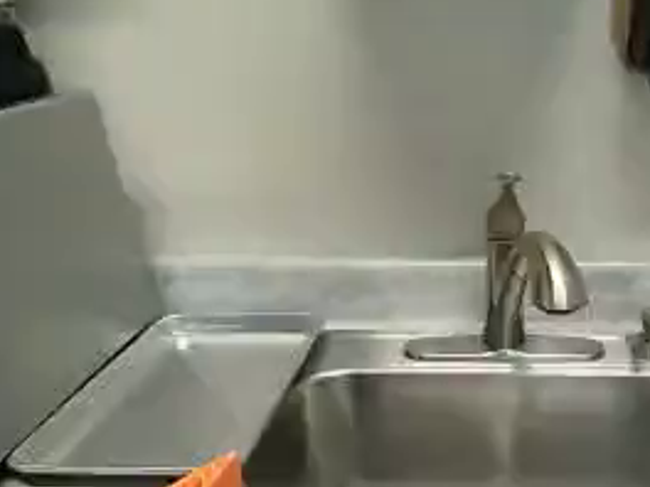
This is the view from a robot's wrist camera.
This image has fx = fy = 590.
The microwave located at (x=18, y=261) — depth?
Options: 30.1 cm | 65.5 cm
65.5 cm
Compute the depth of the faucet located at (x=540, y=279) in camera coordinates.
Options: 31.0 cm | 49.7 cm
49.7 cm
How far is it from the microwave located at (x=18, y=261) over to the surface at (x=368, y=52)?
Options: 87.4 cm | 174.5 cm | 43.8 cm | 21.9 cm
43.8 cm
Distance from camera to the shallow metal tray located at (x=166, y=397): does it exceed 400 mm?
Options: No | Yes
Yes
